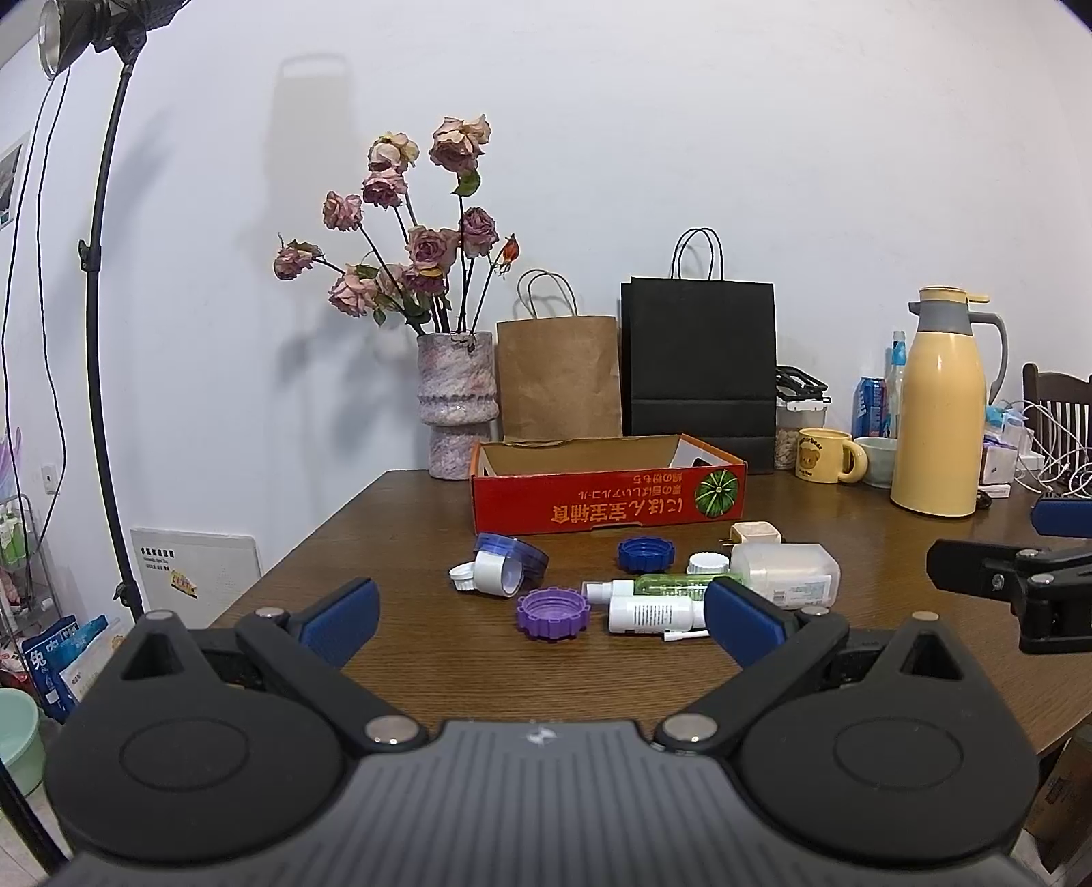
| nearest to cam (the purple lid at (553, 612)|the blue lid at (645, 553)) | the purple lid |
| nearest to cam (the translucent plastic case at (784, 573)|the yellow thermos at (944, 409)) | the translucent plastic case |
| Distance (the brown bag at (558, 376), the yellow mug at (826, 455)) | 46.4 centimetres |
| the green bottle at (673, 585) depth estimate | 37.7 centimetres |
